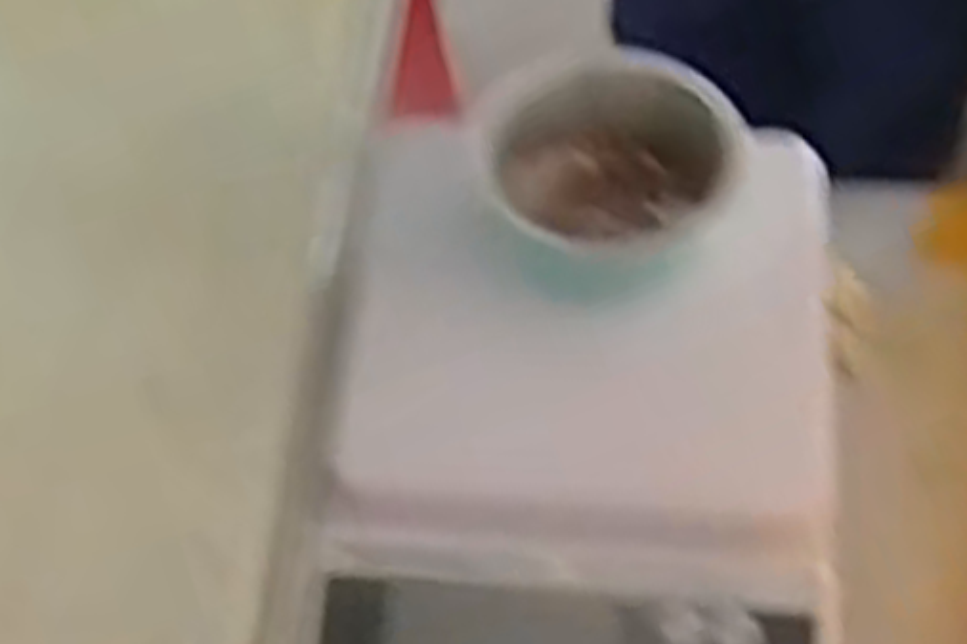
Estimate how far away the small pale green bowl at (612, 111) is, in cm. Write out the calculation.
Edge pixels: (477, 181), (754, 183)
Actual span ≈ 8.9 cm
Span in the image = √((754 − 477)² + (183 − 181)²) = 277 px
Focal length ≈ 1520 px
Depth = focal length × actual span ÷ span in the image = 1520 × 8.9 ÷ 277 = 48.8 cm
